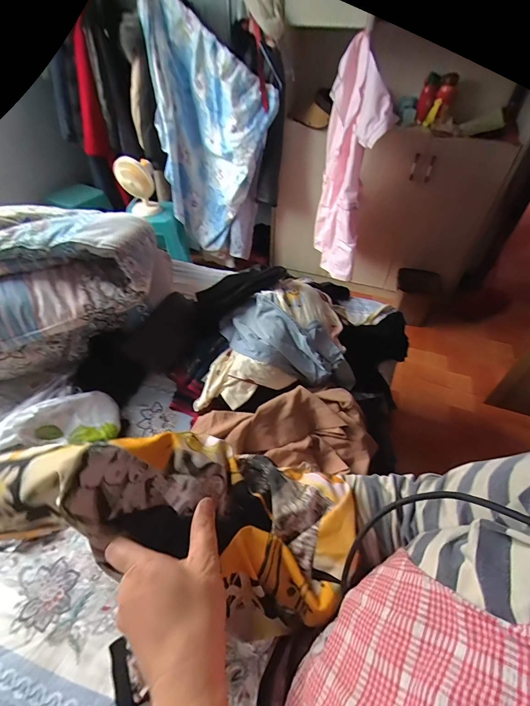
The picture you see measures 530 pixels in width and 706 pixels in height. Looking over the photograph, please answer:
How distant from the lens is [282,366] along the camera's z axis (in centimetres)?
82.6

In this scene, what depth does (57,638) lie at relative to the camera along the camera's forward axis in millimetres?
581

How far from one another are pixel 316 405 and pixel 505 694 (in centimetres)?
62.0

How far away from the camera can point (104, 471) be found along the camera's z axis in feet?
1.01

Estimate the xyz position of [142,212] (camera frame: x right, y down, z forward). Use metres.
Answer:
(-0.697, -0.804, 1.900)

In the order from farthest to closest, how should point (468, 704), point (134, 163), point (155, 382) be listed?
point (134, 163) > point (155, 382) > point (468, 704)

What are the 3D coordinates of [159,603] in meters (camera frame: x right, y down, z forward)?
(-0.078, 0.185, 0.246)

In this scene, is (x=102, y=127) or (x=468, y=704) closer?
(x=468, y=704)

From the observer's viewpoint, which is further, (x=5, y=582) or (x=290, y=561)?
(x=5, y=582)

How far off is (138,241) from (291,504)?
76.5 cm

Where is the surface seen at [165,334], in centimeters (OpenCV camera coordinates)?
(-29.8, -5.4, 99.5)

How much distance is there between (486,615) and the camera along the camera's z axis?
175mm

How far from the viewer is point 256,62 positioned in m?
1.54

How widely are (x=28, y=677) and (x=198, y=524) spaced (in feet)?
1.82

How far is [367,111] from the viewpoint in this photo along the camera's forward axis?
3.651 ft

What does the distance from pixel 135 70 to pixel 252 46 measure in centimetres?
57.2

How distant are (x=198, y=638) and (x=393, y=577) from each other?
0.14 metres

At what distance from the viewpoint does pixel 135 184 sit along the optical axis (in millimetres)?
1729

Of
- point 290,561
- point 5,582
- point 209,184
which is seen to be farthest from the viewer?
point 209,184

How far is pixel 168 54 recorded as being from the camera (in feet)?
5.15

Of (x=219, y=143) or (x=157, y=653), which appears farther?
(x=219, y=143)

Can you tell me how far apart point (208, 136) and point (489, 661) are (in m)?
2.03

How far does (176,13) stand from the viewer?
1.48 m
